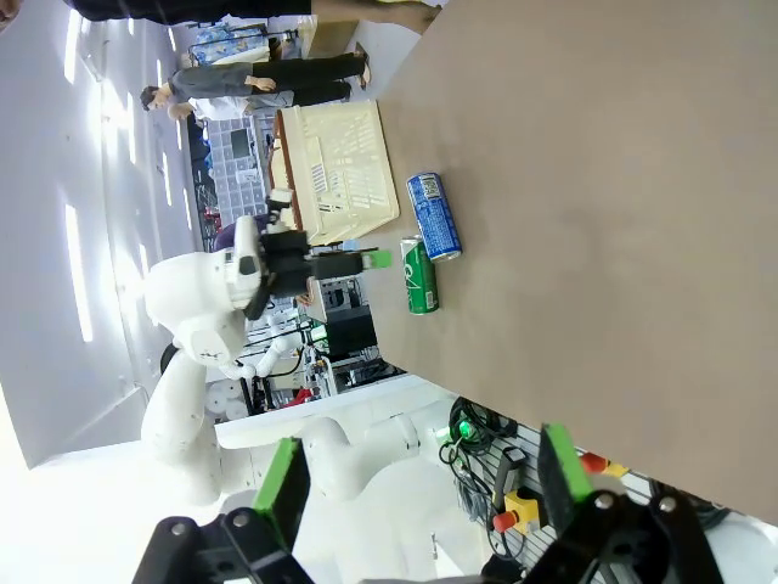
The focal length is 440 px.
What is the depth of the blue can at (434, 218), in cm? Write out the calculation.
Physical span ≈ 13.2 cm
Edges: (420, 174), (447, 258)
Span in pixels = √((447 − 420)² + (258 − 174)²) = 88 px
Depth = focal length × physical span ÷ span in pixels = 440 × 13.2 ÷ 88 = 66.0 cm
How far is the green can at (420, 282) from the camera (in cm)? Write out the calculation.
Physical span ≈ 12.9 cm
Edges: (414, 236), (425, 312)
Span in pixels = √((425 − 414)² + (312 − 236)²) = 77 px
Depth = focal length × physical span ÷ span in pixels = 440 × 12.9 ÷ 77 = 73.7 cm
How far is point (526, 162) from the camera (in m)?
0.436
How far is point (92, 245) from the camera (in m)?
3.104
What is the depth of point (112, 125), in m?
3.931
